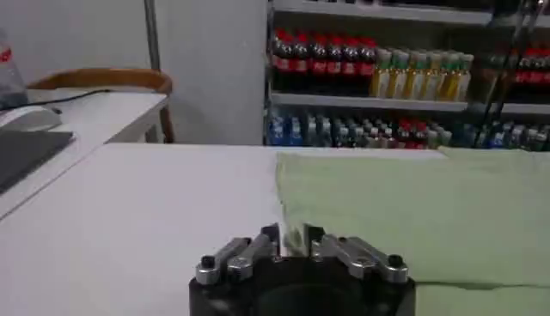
Compute the depth of the spot at pixel x=464, y=211 in camera coordinates. -> 0.366 m
Compute the depth of the spot at pixel x=154, y=209 in camera coordinates. -> 0.337 m
Compute the depth of the spot at pixel x=498, y=171 in camera coordinates. -> 0.482 m
